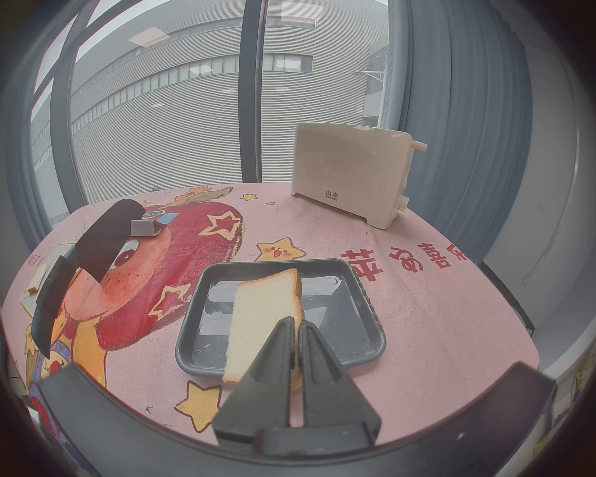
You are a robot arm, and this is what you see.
Prompt: Taking the spot at [195, 249] as the closer one, how much farther is the spot at [399, 220]? (in inches) Digits only.
Response: 4.2

Prompt: Which is at less depth: the spot at [185, 161] or the spot at [181, 333]?
Response: spot at [181, 333]

Prompt: What's the distance between the spot at [342, 299] and the spot at [399, 220]? (in inches) Digits only.
Response: 10.2

Prompt: How far from the camera would you say the spot at [167, 260] is? (in inches) Digits only.
Response: 7.3

Prompt: At what distance from the camera does the spot at [401, 352] appear? (in inches) Digits only.
Response: 4.3

Prompt: Give me the range from the camera to the spot at [342, 299]. (in inches) Digits only.
Response: 6.0

Prompt: The spot at [195, 249] to the spot at [185, 161], how far? (in inches) Digits only.
Response: 30.1

